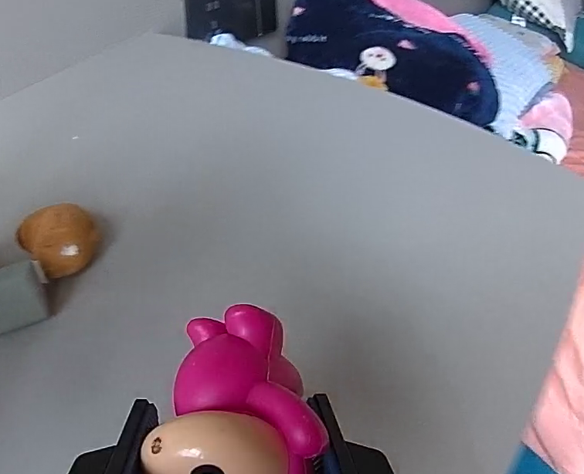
[request] How much distance separates the camera from pixel [25, 389]?
[reply] Approximately 16.9 cm.
[request] Is it pixel [407, 319] or pixel [516, 115] that's closer to the camera?
[reply] Looks like pixel [407, 319].
[request] the depth at pixel [39, 428]?
[reply] Somewhere near 15.7 cm.
[request] From where this photo was taken, how far away is pixel [477, 232]?
[reply] Estimated at 26.1 cm.
